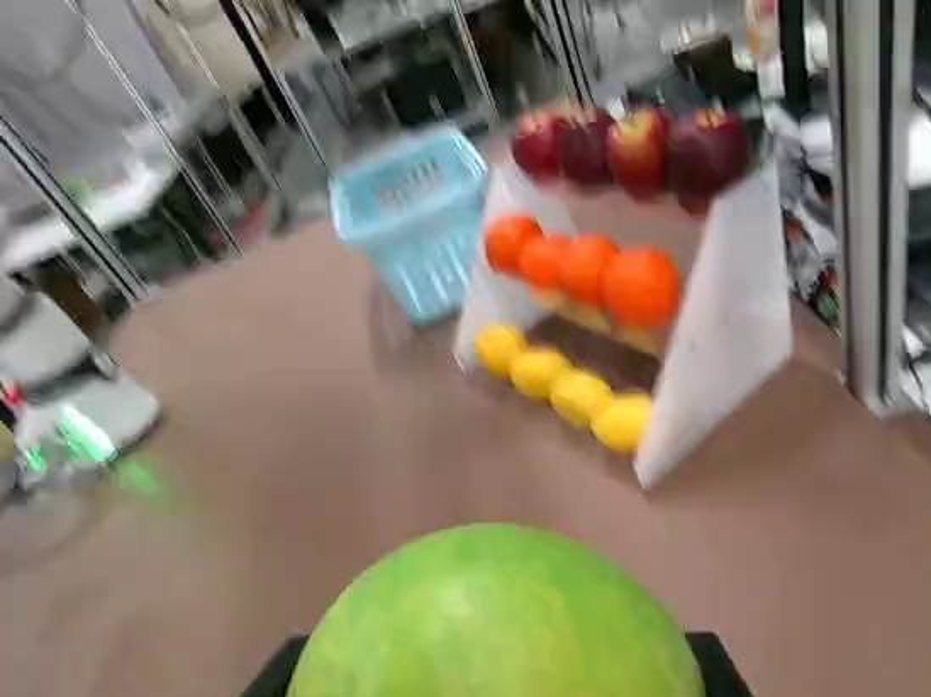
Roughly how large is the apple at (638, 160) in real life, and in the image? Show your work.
True span: about 8.0 cm
Opposite edges: (638, 109), (638, 197)
Span in pixels = 197 - 109 = 88 px
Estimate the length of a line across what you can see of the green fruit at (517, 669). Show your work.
True span: about 6.9 cm
Opposite edges: (297, 669), (697, 669)
Span in pixels = 697 - 297 = 400 px
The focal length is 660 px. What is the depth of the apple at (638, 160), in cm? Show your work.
Distance = focal length * true span / span in pixels = 660 * 8.0 / 88 = 60.0 cm
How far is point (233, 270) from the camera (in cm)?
147.7
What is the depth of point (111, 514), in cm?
87.8
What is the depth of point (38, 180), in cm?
143.9
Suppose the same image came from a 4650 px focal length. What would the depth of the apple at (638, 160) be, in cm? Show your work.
Distance = focal length * true span / span in pixels = 4650 * 8.0 / 88 = 422.7 cm
